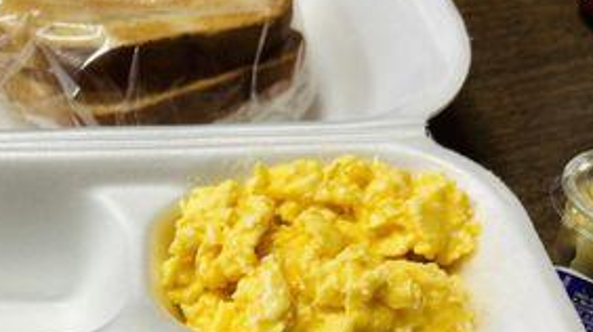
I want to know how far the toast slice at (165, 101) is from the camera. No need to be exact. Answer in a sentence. From the lens, the toast slice at (165, 101) is about 45 cm away.
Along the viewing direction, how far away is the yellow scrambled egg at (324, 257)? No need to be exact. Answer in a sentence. In this image, the depth of the yellow scrambled egg at (324, 257) is roughly 37 cm.
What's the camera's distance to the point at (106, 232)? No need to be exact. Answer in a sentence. Relative to the camera, the point at (106, 232) sits at a depth of 40 cm.
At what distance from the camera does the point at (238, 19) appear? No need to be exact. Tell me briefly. The depth of the point at (238, 19) is 44 cm.
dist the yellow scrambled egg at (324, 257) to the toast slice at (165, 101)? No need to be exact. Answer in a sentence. The yellow scrambled egg at (324, 257) and the toast slice at (165, 101) sit about 10 cm from each other.
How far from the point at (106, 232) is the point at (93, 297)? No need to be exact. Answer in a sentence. The actual distance between the point at (93, 297) and the point at (106, 232) is close to 2 cm.
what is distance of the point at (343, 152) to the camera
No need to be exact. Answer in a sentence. Looking through the camera, the point at (343, 152) is about 39 cm away.
